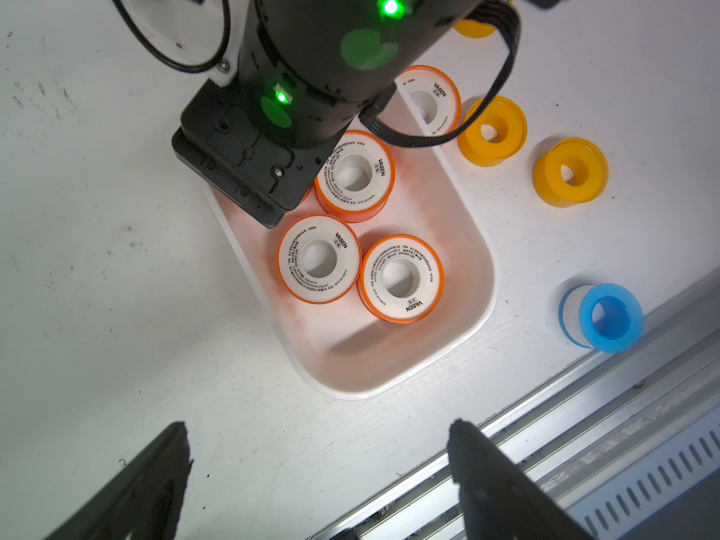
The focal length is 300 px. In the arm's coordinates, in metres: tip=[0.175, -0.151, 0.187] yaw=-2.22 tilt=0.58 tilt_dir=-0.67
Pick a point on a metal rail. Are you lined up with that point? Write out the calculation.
Metal rail: pixel (650, 374)
Spot straight below the gripper: (328, 349)
Offset right in the image: about 0.291 m
Offset up in the image: about -0.023 m
Image right, in the arm's axes = (cos(yaw), sin(yaw)) = (cos(-2.22), sin(-2.22)) = (-0.605, -0.797)
Image up, in the arm's axes = (-sin(yaw), cos(yaw)) = (0.797, -0.605)
Move = offset right * image right + offset up * image up = 0.291 * (-0.605, -0.797) + (-0.023) * (0.797, -0.605) = (-0.194, -0.218) m
Goal = tip + move = (0.175, -0.151) + (-0.194, -0.218) = (-0.019, -0.369) m
Distance to move = sqrt((-0.194)^2 + (-0.218)^2) = 0.292 m
Lined up (within 0.02 m)? 0.292 >= 0.02, so no
